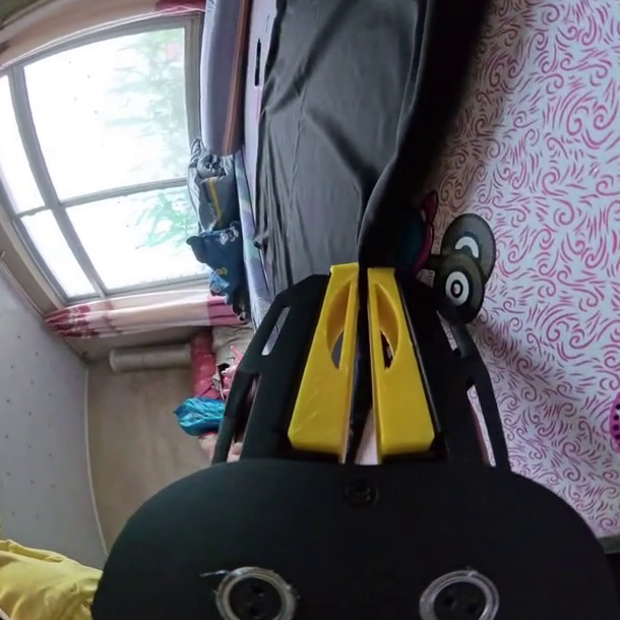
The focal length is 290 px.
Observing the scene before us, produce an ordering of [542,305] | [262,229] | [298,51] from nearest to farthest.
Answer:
[542,305] < [298,51] < [262,229]

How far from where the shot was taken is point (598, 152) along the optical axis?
43 mm

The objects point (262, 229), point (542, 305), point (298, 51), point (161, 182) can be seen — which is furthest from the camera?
point (161, 182)

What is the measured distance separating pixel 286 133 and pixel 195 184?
1150mm

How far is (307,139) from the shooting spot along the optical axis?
291 millimetres

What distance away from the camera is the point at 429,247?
132 millimetres

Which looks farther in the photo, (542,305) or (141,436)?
(141,436)

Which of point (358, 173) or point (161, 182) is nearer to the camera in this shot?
point (358, 173)

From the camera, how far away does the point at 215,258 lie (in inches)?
55.68

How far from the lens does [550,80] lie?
0.154 ft

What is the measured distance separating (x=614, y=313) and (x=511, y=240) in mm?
45

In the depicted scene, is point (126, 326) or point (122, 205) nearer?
point (122, 205)

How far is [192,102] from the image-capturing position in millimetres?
1458

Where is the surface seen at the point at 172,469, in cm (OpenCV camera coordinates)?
(-141.3, 159.9, 252.1)

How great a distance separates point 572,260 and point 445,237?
0.206ft

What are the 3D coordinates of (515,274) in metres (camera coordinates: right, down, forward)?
(0.073, -0.011, 0.085)

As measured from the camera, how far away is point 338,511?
0.151ft

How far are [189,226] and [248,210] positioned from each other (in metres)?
1.515

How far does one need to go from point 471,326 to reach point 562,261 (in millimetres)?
54

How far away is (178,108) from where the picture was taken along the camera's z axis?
1.640m

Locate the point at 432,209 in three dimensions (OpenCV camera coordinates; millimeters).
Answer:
(58, -48, 123)

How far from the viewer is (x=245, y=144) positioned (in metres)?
1.228

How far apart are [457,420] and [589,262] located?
0.060m
